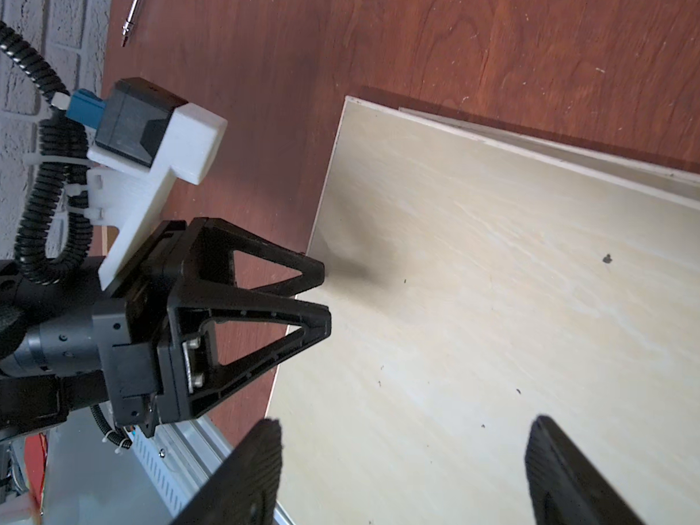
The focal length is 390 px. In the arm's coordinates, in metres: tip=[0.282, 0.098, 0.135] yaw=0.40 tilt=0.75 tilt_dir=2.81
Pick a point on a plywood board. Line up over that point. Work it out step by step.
Plywood board: at (590, 359)
Where the gripper would land: (551, 331)
Offset right in the image ≈ 0.019 m
Offset up in the image ≈ -0.010 m
Image right, in the arm's axes = (cos(yaw), sin(yaw)) = (cos(0.40), sin(0.40)) = (0.921, 0.389)
Image up, in the arm's axes = (-sin(yaw), cos(yaw)) = (-0.389, 0.921)
Move = offset right · image right + offset up · image up = 0.019 · (0.921, 0.389) + (-0.010) · (-0.389, 0.921) = (0.021, -0.002) m
New position = tip + move = (0.282, 0.098) + (0.021, -0.002) = (0.303, 0.096) m
Distance to move = √(0.021² + (-0.002)²) = 0.021 m
Lined up before moving (within 0.02 m)? 0.021 ≥ 0.02, so no
